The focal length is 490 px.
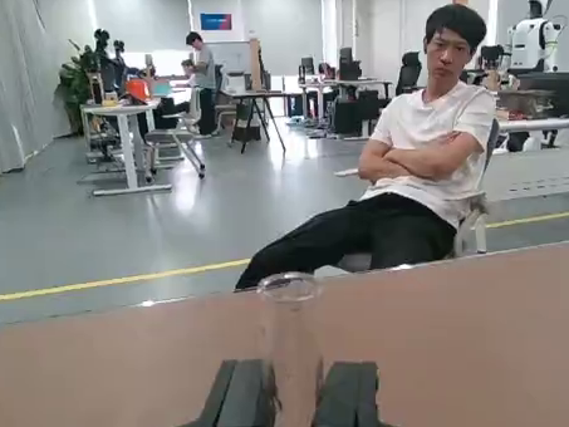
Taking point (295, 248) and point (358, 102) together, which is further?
point (358, 102)

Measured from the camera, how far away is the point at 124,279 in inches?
105.97

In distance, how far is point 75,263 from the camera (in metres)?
2.955

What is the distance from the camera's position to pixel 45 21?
22.203 feet

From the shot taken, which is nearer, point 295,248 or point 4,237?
point 295,248

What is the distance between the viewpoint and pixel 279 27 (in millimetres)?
6908

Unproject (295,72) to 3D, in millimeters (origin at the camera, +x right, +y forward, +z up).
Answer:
(175, 7075, 2025)

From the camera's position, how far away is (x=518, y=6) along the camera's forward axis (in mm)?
5046

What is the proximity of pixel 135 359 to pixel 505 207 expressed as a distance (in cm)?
339.4

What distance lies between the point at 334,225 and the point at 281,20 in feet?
19.563

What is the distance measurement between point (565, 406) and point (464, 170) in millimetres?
1263

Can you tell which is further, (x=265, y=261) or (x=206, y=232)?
(x=206, y=232)

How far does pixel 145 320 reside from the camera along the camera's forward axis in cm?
59.1

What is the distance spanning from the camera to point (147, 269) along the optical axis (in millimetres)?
2811

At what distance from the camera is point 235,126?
22.166ft

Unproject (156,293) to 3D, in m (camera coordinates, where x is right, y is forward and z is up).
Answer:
(-0.644, 2.516, -0.407)

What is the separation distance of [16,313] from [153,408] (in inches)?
89.16

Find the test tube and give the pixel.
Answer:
(289, 342)

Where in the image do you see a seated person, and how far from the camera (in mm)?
(426, 166), 1544 mm
